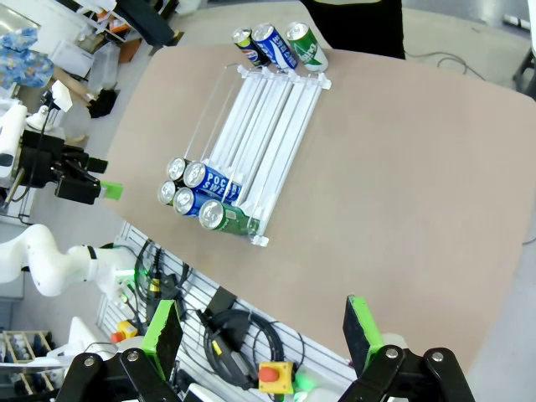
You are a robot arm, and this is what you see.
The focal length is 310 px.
[request] What's the actual width across the green can located at [216, 215] (inches)?
[reply] 1.8 inches
[request] Which has more distance from the camera: the rack located at [254, 150] or the green can located at [216, 215]?
[reply] The rack
